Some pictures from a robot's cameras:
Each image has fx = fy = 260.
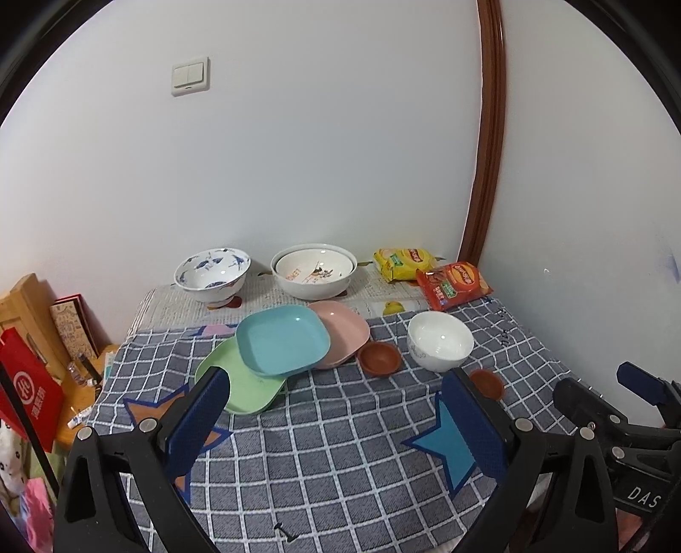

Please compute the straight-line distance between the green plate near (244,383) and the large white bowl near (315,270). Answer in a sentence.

A straight line from the green plate near (244,383) to the large white bowl near (315,270) would be 0.356 metres long.

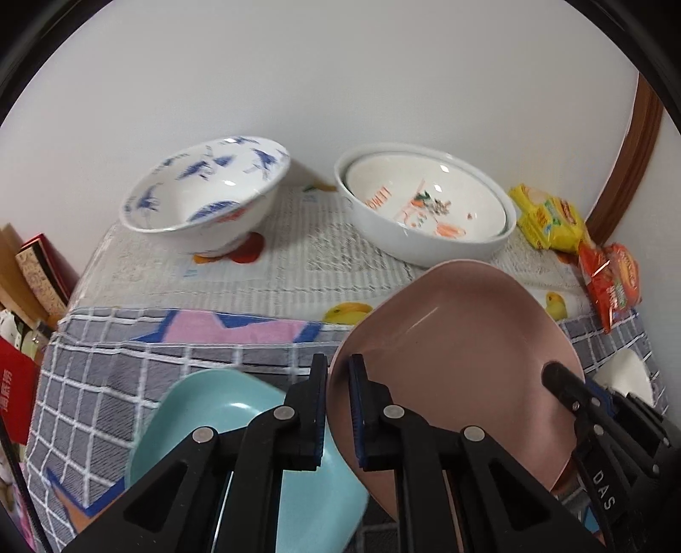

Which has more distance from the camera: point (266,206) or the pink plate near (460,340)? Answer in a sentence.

Between the pink plate near (460,340) and point (266,206), the one lying at greater depth is point (266,206).

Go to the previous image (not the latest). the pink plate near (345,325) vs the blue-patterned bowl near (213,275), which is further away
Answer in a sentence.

Seen from the camera, of the pink plate near (345,325) and the blue-patterned bowl near (213,275) the further one is the blue-patterned bowl.

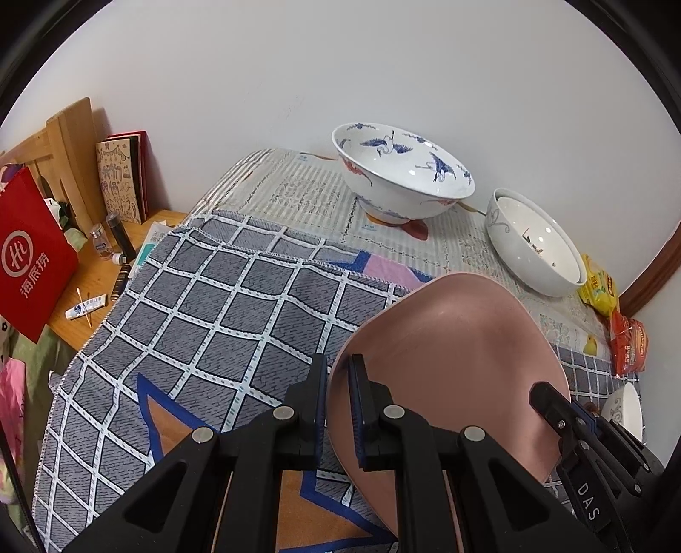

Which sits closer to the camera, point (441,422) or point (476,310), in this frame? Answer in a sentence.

The nearer to the camera, of point (441,422) and point (476,310), is point (441,422).

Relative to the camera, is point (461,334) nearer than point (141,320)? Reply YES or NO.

YES

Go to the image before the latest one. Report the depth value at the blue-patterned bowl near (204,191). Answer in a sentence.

The camera sees the blue-patterned bowl near (204,191) at a depth of 0.282 metres.

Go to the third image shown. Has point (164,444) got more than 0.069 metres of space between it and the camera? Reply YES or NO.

YES

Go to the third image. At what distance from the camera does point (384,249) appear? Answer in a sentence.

The camera depth at point (384,249) is 0.280 metres.

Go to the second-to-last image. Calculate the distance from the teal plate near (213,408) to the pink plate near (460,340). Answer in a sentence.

The teal plate near (213,408) and the pink plate near (460,340) are 0.163 metres apart.

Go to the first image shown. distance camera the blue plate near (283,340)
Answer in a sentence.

The camera sees the blue plate near (283,340) at a depth of 0.429 metres.

